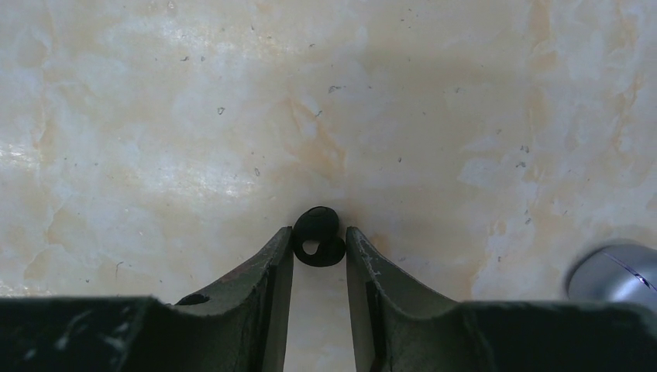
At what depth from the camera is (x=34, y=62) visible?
126 mm

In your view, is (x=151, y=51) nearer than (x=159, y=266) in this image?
Yes

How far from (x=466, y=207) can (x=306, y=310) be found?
91mm

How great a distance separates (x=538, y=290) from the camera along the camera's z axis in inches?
6.57

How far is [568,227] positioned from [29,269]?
0.25 metres

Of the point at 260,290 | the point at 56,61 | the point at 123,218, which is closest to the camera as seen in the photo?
the point at 260,290

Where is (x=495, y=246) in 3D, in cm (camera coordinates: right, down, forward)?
(7.9, 2.7, 15.8)

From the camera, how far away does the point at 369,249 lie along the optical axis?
11.3 cm

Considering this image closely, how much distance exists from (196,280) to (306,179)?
0.237ft

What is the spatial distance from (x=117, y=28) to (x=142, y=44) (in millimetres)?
10

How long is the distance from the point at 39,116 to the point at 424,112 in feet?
0.51

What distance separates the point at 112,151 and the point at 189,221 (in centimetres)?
4.2

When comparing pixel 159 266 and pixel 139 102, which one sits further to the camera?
pixel 159 266

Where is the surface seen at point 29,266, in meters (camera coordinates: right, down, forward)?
(-0.137, 0.036, 0.152)

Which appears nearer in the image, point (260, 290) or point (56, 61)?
point (260, 290)

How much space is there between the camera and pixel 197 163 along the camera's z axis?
0.461 feet

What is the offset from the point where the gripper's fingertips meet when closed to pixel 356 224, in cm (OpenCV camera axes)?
(1.7, -0.4, 0.3)

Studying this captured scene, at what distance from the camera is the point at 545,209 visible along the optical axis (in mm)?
154

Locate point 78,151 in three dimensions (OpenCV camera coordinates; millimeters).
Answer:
(-103, -15, 137)

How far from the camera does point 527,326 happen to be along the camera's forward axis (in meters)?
0.03

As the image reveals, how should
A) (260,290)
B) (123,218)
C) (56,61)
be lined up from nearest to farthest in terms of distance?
1. (260,290)
2. (56,61)
3. (123,218)

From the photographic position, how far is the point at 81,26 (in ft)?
0.41

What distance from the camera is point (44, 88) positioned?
0.13 meters

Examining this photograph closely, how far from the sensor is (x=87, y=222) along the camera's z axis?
14.7 cm

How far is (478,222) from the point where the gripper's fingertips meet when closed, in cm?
7.3

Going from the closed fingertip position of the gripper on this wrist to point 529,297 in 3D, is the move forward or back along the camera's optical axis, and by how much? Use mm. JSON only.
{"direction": "forward", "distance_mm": 19}

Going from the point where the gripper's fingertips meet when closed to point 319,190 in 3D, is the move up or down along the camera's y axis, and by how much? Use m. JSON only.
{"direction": "up", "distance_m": 0.020}
